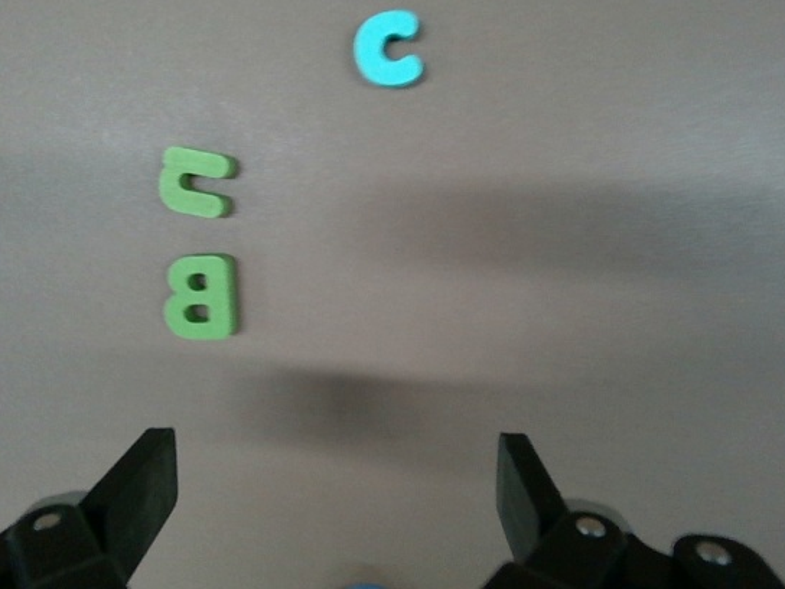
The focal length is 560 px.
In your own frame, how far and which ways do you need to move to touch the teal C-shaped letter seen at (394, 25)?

Right 0.7 in; up 5.3 in; forward 1.5 in

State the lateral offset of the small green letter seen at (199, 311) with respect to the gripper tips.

Left 2.2 in

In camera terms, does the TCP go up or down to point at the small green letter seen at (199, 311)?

Up

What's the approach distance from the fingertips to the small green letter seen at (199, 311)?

2.0 in

